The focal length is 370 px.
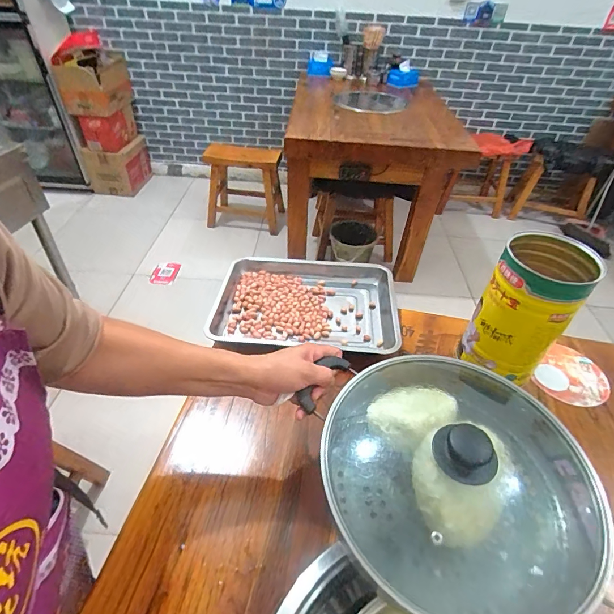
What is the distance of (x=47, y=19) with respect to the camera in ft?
6.347

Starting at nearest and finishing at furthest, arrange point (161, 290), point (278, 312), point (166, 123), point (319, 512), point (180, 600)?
point (180, 600)
point (319, 512)
point (278, 312)
point (161, 290)
point (166, 123)

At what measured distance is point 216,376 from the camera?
0.414 m

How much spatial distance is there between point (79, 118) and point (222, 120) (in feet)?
2.877

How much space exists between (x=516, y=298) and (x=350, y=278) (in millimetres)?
358

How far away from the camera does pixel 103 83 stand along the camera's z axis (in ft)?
6.983

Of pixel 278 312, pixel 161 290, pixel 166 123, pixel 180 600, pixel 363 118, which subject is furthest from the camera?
pixel 166 123

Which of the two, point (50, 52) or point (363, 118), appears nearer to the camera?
point (363, 118)

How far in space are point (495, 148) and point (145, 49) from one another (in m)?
2.274

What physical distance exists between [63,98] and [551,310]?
2.668 metres

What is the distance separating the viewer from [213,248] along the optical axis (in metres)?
2.276

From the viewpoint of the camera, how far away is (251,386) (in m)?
0.420

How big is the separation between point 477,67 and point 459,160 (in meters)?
1.313

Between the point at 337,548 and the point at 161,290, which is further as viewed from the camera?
the point at 161,290

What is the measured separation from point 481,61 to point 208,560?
288.8cm

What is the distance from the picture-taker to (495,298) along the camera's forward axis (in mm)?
559

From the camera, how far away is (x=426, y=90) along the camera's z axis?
7.872 ft

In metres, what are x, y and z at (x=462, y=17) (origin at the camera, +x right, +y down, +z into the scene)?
(0.870, -1.618, 2.077)

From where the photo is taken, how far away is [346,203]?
2.243 metres

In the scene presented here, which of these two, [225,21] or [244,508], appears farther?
[225,21]

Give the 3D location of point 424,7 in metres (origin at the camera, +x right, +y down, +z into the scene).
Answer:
(0.696, -1.775, 2.196)

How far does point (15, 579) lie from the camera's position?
229 millimetres

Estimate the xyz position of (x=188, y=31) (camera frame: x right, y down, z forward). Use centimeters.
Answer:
(-67.5, -156.9, 211.2)
